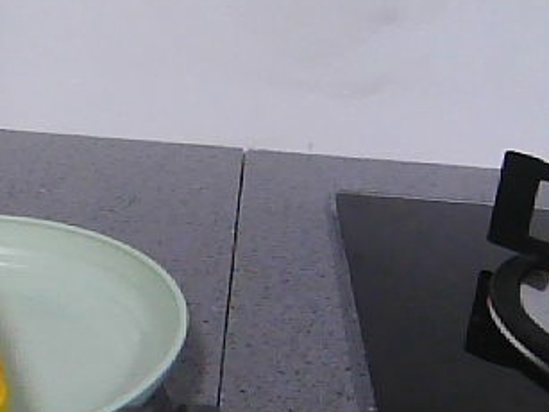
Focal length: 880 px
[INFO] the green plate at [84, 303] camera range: 38.8 centimetres
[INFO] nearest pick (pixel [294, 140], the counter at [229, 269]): the counter at [229, 269]
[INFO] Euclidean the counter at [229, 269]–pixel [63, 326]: 11.6 centimetres
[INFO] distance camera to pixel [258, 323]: 40.9 centimetres
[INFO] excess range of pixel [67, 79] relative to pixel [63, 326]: 28.8 centimetres
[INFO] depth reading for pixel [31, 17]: 64.3 centimetres
